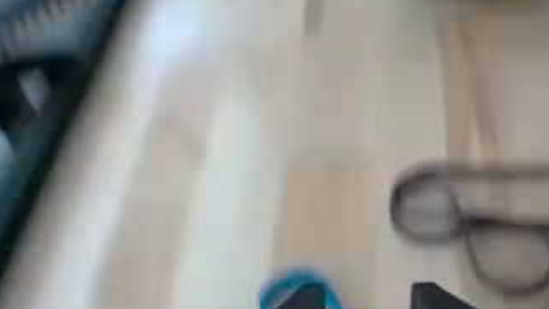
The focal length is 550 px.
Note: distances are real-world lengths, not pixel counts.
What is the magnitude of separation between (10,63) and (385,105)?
0.24m

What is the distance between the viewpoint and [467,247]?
19.4cm

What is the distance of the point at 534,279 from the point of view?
0.578 ft

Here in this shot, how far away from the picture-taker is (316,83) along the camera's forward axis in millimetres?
288

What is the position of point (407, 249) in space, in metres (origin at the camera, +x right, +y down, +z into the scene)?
(0.051, 0.036, 0.202)

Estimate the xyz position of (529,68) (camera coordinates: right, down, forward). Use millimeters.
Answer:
(114, -39, 241)

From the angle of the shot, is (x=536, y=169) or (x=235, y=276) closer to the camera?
(x=536, y=169)

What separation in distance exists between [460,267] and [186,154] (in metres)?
0.15

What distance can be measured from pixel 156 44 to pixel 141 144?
93 mm

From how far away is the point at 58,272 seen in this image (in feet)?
0.87

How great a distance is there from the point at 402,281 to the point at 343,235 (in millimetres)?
33

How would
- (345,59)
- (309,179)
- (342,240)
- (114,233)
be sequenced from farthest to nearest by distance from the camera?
(345,59)
(114,233)
(309,179)
(342,240)

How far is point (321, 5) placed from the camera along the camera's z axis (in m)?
0.33

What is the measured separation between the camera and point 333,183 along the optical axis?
23.9 centimetres

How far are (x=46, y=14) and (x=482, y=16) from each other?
2.72m

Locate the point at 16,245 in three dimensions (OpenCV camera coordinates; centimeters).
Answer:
(-13.2, 4.7, 28.7)

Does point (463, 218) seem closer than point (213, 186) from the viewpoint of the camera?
Yes

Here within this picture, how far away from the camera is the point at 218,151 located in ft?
0.92

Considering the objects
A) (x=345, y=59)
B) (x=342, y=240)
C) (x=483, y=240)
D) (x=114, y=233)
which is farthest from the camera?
(x=345, y=59)

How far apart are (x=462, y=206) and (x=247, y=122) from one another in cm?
12.4

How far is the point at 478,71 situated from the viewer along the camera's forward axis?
0.25 metres

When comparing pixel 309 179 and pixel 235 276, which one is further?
pixel 309 179

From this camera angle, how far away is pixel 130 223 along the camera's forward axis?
0.27 metres
